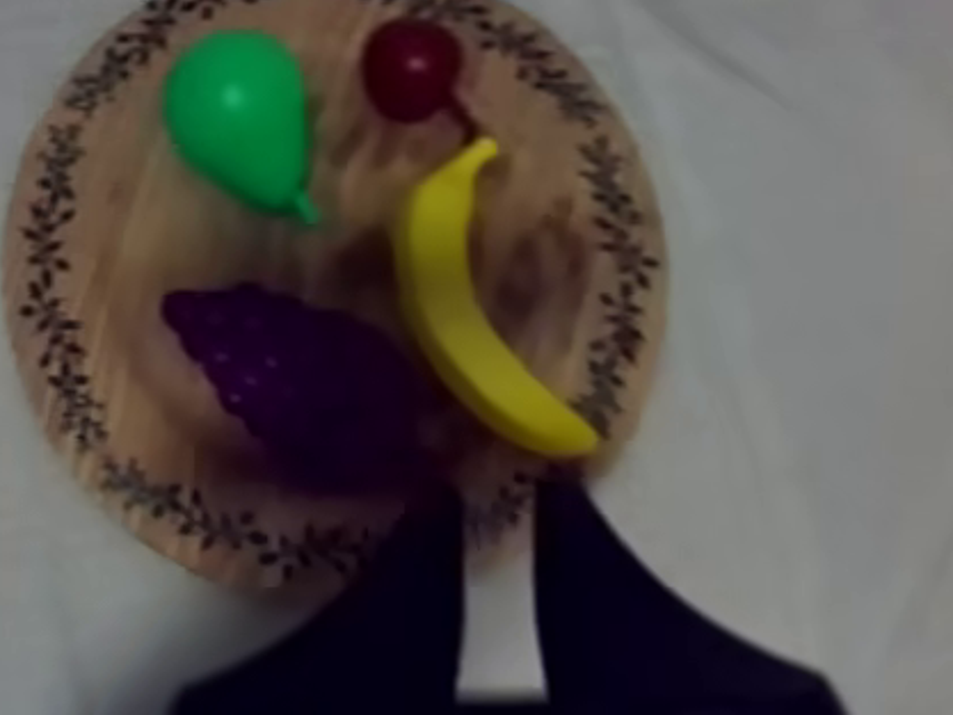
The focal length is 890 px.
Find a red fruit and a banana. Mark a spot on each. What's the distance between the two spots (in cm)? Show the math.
Red fruit: pixel (410, 69), depth: about 37.4 cm
Banana: pixel (467, 323), depth: about 36.2 cm
Offset in the image plane: about 11.2 cm
Depth offset = 37.4 - 36.2 = 1.2 cm
Distance = sqrt(offset in the image plane^2 + depth offset^2) = sqrt(11.2^2 + 1.2^2) = 11.3 cm
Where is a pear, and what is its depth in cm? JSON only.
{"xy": [238, 115], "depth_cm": 33.6}
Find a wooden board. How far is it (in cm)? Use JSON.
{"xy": [350, 222], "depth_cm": 39.1}
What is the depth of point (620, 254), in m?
0.41
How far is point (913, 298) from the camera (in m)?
0.46
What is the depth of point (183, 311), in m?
0.34
